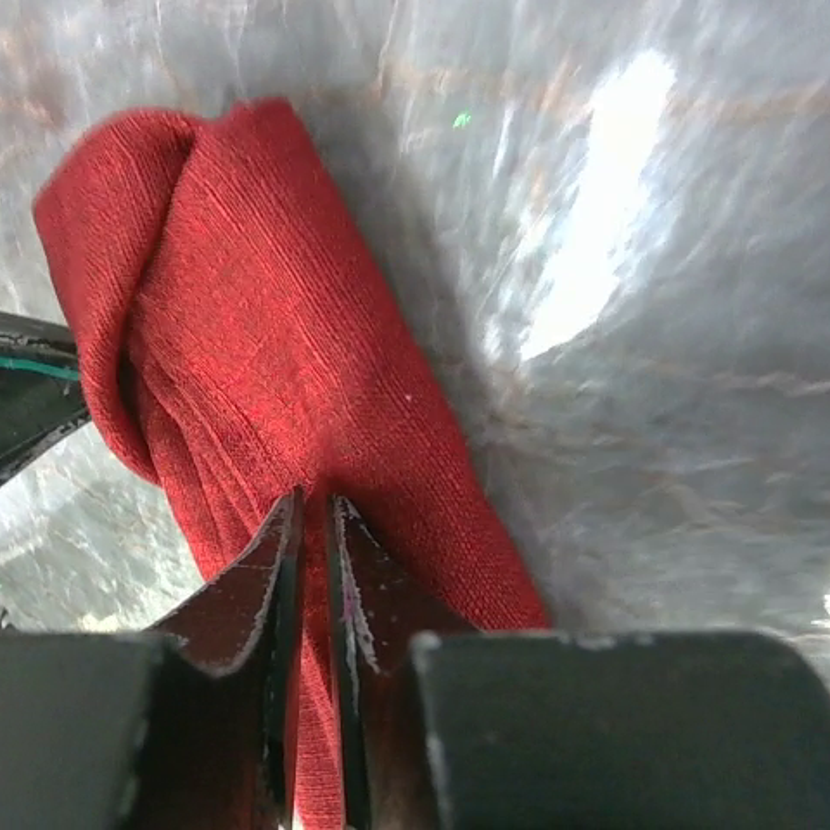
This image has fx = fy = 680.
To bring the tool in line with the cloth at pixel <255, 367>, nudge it left.
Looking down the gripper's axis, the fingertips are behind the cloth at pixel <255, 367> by 2 cm.
